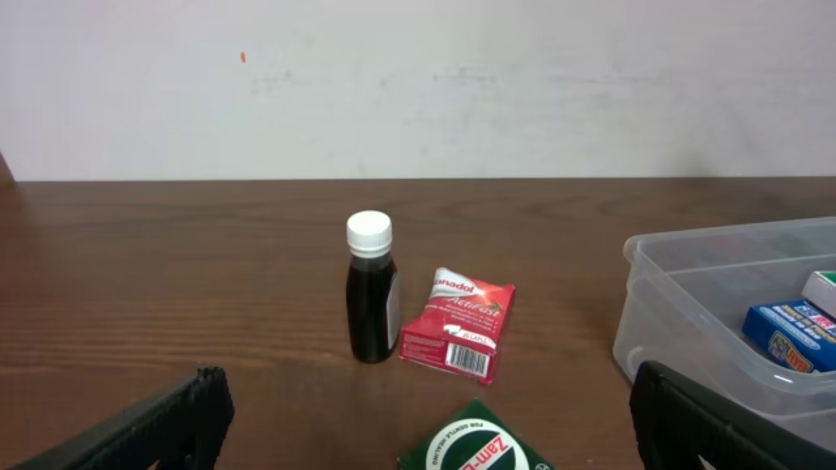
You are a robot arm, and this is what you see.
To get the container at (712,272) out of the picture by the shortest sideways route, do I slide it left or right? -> right
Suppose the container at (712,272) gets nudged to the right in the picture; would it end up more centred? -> no
